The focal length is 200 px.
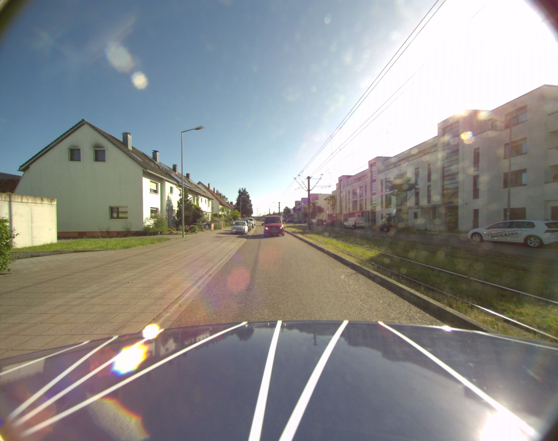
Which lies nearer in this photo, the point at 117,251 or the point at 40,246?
the point at 117,251

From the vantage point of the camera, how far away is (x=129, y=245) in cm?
1083

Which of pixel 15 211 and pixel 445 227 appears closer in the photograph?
pixel 15 211

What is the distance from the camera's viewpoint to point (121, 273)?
234 inches

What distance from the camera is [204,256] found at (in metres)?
8.84

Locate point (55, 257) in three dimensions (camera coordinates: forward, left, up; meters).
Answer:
(8.90, 10.22, -1.59)

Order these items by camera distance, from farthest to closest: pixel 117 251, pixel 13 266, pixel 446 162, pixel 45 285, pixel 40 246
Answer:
1. pixel 446 162
2. pixel 40 246
3. pixel 117 251
4. pixel 13 266
5. pixel 45 285

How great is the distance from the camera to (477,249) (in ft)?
31.4

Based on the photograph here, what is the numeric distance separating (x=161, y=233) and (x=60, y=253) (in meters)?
10.7

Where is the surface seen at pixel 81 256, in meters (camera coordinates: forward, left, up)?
(8.72, 8.82, -1.48)

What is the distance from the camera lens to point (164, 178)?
2230 centimetres

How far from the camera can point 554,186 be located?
15582 mm

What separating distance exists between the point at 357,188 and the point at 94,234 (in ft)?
153

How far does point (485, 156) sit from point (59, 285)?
30.3 m

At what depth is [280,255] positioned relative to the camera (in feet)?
28.5

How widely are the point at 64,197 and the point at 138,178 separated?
683 centimetres

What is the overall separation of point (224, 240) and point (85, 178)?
599 inches

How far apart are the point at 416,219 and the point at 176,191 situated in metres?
30.1

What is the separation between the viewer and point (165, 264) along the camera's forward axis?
23.3 feet

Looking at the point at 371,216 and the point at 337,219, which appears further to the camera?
the point at 337,219

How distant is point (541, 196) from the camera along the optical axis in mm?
16402

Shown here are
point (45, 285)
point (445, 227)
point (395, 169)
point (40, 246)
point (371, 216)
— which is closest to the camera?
point (45, 285)

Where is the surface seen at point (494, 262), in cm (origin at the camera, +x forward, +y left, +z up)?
(664, -726, -135)
